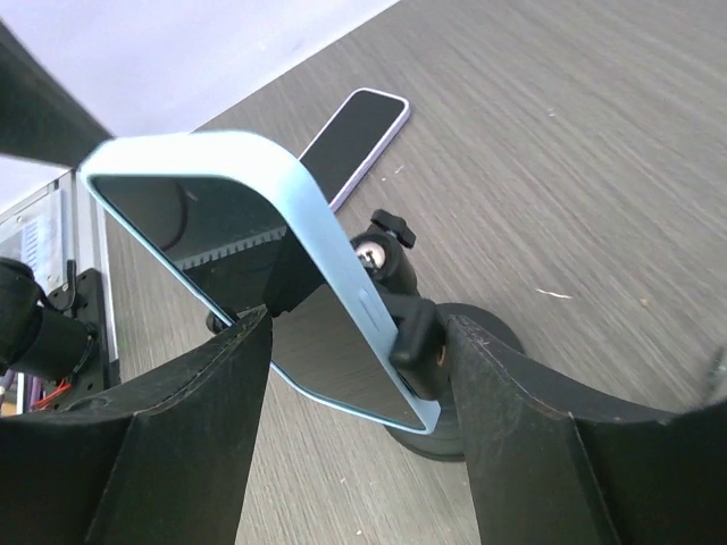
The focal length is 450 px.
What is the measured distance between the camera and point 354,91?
18.94 inches

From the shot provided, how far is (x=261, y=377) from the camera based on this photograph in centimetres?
13.6

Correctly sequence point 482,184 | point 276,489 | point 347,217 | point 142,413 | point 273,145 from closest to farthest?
point 142,413 < point 273,145 < point 276,489 < point 482,184 < point 347,217

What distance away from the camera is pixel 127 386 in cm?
8.5

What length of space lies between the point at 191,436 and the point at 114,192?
0.242 ft

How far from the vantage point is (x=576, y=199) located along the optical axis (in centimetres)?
35.0

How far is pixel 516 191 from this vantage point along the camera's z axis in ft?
1.22

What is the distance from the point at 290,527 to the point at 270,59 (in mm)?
574

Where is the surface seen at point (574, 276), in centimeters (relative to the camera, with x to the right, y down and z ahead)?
(15.3, 0.3, 32.4)

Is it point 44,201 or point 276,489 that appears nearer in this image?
point 276,489

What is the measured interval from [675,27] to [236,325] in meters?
0.47

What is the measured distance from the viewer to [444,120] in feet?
1.42

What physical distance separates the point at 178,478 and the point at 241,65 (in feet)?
2.10

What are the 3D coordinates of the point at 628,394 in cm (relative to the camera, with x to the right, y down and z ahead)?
(16.6, 7.7, 27.8)

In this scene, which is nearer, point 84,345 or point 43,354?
point 43,354

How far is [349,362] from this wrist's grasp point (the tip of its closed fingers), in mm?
17

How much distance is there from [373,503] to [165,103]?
1.873ft

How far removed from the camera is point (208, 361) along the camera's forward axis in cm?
9.8

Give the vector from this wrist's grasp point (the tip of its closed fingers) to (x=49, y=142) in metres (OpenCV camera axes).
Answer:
(-0.124, -0.070, 0.027)

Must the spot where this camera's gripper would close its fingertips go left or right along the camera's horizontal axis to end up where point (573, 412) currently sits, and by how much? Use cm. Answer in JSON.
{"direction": "right", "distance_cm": 3.5}

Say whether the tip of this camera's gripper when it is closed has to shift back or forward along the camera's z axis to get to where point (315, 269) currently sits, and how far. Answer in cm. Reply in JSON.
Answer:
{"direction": "back", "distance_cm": 3.7}

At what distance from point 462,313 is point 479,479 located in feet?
0.75

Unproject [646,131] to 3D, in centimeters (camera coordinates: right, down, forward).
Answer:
(22.8, -11.4, 35.6)

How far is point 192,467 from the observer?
0.272ft

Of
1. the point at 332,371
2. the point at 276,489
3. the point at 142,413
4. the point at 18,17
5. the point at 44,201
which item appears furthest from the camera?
the point at 44,201

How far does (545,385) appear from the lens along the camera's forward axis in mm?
85

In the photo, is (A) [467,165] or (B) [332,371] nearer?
(B) [332,371]
